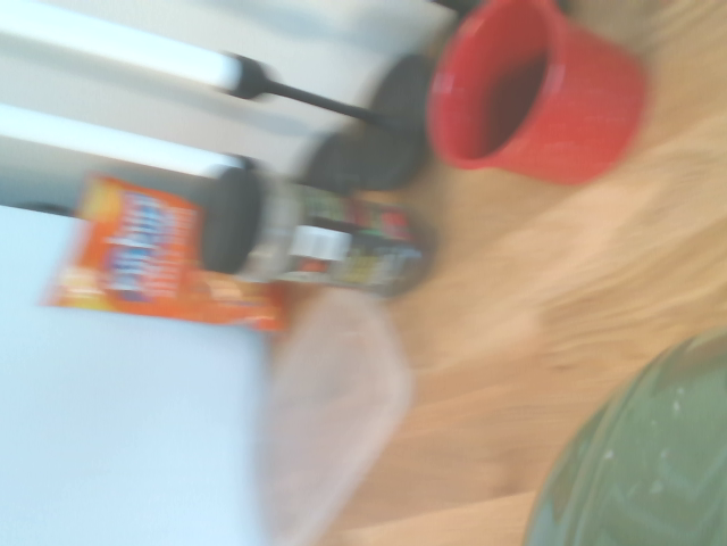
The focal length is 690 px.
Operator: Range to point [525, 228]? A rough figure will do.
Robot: 42cm
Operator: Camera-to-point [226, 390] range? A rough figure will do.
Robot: 66cm
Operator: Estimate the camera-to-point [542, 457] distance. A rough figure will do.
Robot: 38cm
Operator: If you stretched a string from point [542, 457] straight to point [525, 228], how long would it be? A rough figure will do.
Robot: 14cm
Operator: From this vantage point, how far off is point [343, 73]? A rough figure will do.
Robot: 61cm
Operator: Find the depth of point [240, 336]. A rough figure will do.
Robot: 69cm
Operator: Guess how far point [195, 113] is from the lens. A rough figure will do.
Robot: 62cm
